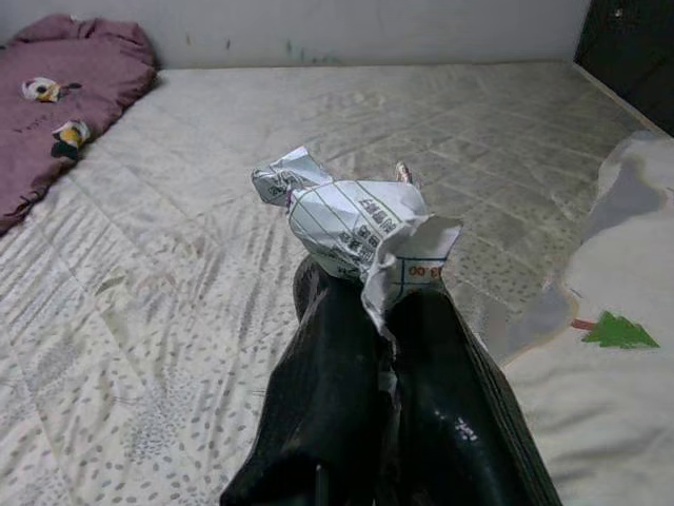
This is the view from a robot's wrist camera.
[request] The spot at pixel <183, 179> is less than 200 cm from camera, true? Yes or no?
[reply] Yes
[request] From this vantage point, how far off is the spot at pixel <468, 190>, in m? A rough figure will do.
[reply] I'd say 0.74 m.
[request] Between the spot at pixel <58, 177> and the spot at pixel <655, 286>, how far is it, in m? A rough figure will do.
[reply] Somewhere around 0.95 m.
